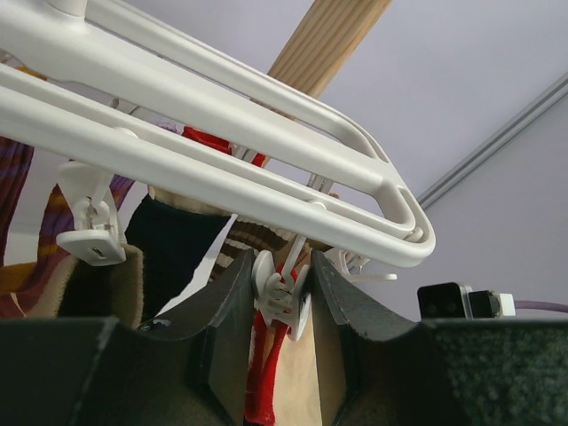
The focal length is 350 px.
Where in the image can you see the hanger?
(224, 165)

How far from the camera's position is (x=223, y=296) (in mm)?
94

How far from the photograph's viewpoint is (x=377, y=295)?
985mm

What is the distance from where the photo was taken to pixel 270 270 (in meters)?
0.156

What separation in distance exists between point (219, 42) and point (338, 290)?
45.4cm

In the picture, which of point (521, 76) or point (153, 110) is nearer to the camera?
point (153, 110)

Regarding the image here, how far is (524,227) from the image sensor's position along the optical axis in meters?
0.747

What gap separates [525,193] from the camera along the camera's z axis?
758 millimetres

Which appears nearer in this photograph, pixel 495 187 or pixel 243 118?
pixel 243 118

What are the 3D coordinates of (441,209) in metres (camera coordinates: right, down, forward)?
(0.402, -0.022, 0.898)

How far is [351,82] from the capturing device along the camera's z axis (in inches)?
22.68

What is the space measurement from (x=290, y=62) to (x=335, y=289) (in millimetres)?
240

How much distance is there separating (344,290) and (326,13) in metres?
0.241

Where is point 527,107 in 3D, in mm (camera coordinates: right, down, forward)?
(540, -248, 771)

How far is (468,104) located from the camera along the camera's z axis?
2.323ft

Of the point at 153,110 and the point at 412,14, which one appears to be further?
the point at 412,14

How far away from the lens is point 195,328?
0.070m

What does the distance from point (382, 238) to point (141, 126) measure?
10.2 centimetres
